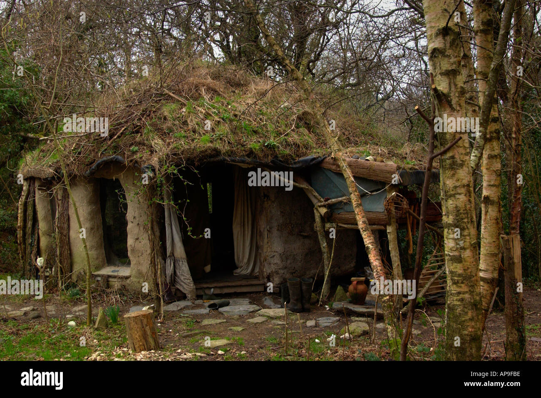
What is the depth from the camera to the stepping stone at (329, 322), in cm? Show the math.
Edges: (316, 322), (339, 320)
Real size parallel to the image plane ≈ 40.3 cm
Size in the image = √((339 - 316)² + (322 - 320)²) = 23 px
Focal length ≈ 430 px
Distance from the camera = focal length · real size / size in the image = 430 · 40.3 / 23 = 753.4 cm
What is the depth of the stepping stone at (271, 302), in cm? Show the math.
Edges: (265, 296), (277, 308)
Real size parallel to the image plane ≈ 35.7 cm
Size in the image = √((277 - 265)² + (308 - 296)²) = 17 px
Distance from the camera = focal length · real size / size in the image = 430 · 35.7 / 17 = 903.0 cm
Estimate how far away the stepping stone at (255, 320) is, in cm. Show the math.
Edges: (249, 322), (266, 317)
Real size parallel to the image plane ≈ 32.5 cm
Size in the image = √((266 - 249)² + (322 - 317)²) = 18 px
Distance from the camera = focal length · real size / size in the image = 430 · 32.5 / 18 = 776.4 cm
